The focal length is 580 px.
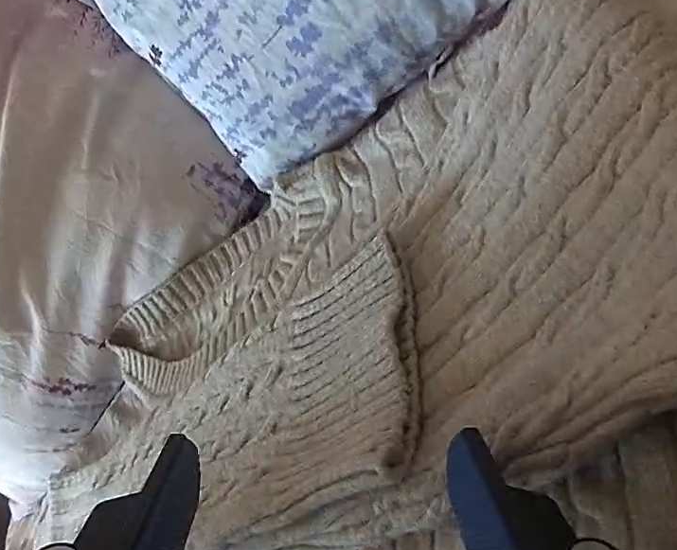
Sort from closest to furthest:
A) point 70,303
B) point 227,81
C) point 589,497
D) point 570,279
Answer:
point 589,497 → point 570,279 → point 227,81 → point 70,303

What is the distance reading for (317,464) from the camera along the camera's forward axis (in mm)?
166

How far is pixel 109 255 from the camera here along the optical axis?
0.335 metres

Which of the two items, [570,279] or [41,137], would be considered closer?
[570,279]

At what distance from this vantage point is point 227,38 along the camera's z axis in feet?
0.791

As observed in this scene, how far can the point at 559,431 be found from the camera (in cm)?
11.0

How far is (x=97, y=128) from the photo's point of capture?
30.7cm

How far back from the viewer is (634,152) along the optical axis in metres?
0.120

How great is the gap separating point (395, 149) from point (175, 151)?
5.57 inches

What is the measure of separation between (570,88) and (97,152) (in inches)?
10.30

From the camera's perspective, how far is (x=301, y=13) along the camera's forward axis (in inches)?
8.73

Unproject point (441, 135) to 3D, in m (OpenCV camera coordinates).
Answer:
(0.038, -0.052, 0.211)

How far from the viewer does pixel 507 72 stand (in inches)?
6.67

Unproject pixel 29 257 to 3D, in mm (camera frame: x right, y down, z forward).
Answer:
(-194, -13, 332)

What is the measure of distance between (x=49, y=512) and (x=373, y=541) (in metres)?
0.492

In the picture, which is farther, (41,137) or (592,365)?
(41,137)

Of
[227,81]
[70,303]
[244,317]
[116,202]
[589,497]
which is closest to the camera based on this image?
[589,497]

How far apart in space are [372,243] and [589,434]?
4.19 inches

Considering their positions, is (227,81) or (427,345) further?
(227,81)

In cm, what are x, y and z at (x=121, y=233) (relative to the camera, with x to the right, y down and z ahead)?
(-12.8, -2.5, 32.8)

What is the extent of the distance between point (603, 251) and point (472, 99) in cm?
8.4

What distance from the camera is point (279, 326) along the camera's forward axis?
0.222 m

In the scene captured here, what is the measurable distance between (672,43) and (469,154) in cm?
7.6
